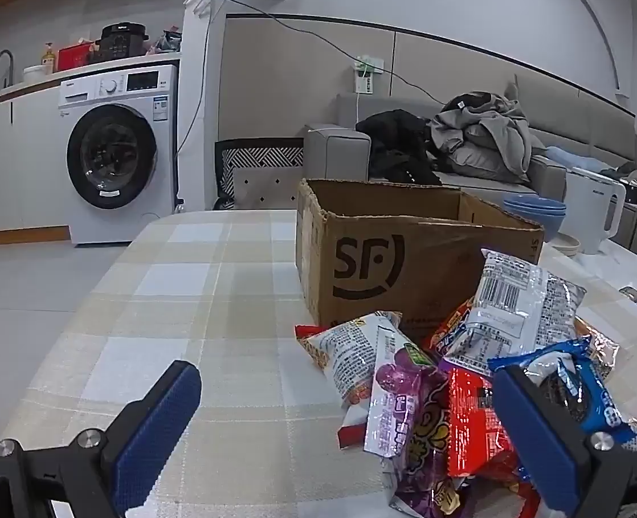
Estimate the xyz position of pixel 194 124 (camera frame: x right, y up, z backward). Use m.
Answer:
(-0.820, 0.874, -2.104)

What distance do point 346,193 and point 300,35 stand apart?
2608 millimetres

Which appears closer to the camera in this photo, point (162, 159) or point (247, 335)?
point (247, 335)

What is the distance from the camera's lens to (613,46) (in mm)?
2704

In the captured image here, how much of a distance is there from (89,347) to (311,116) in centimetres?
282.2

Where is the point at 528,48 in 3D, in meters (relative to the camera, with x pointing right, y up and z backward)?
(2.125, 2.248, -2.739)

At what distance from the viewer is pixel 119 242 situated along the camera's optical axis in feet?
7.794

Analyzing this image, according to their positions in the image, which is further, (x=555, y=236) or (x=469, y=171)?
(x=469, y=171)

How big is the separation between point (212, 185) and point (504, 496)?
9.055 feet

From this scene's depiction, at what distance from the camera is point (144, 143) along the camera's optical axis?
6.630 feet

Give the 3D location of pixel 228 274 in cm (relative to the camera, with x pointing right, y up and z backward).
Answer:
(-13.7, -2.3, -52.6)

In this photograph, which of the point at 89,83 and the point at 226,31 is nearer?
the point at 89,83

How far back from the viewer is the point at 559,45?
273.4 cm

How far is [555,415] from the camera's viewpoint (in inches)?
3.01

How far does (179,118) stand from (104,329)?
6.781ft

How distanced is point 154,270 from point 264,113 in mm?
2553

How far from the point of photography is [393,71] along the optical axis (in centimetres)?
274.1

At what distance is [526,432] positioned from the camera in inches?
3.29

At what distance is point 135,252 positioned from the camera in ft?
1.947

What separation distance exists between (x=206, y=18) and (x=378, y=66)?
152.9cm

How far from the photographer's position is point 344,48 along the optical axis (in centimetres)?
260.1

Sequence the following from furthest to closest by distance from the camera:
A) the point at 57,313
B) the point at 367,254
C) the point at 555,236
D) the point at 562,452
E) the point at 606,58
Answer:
the point at 606,58 > the point at 57,313 > the point at 555,236 > the point at 367,254 > the point at 562,452

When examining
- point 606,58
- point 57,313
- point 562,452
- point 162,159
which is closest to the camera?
point 562,452
